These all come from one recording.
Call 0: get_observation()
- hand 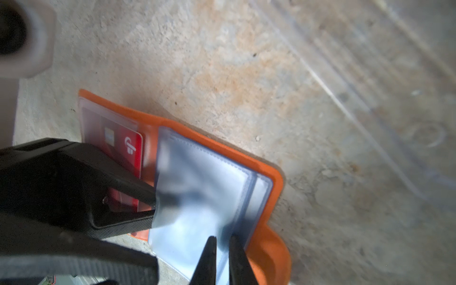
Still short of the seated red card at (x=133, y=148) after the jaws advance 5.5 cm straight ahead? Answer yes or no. no
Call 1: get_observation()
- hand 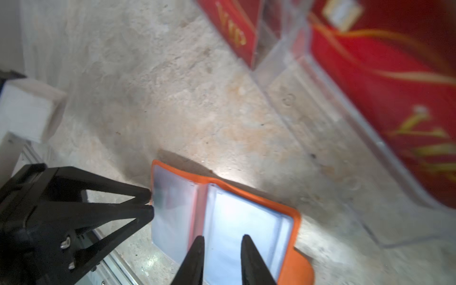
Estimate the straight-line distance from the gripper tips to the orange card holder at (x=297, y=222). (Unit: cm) 6.3 cm
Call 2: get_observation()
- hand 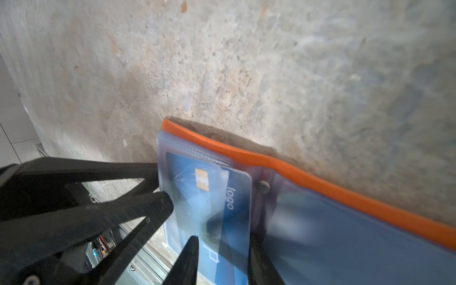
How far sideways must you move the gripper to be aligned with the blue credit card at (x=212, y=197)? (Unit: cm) left: 0.3 cm
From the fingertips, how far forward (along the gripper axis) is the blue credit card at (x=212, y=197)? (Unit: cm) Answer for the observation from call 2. 0.9 cm
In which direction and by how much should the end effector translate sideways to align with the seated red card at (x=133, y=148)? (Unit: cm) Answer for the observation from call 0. left: 5.4 cm
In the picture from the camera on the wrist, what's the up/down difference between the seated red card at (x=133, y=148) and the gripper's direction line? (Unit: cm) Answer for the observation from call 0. up: 4.5 cm
